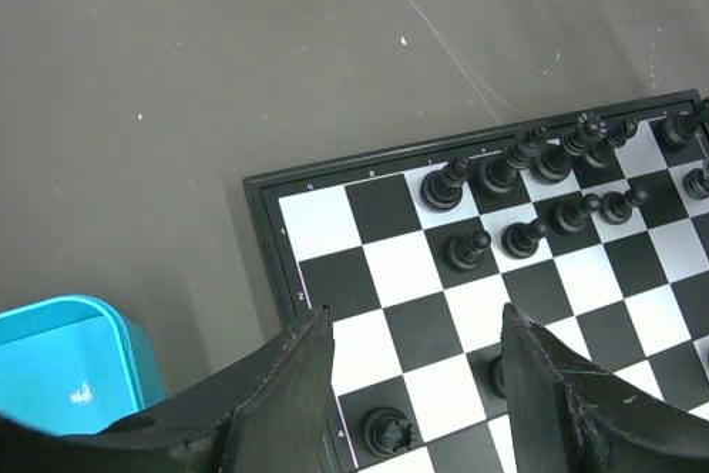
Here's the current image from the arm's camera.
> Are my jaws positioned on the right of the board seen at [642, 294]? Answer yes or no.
No.
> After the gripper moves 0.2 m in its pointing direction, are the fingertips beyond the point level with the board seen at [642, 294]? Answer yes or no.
Yes.
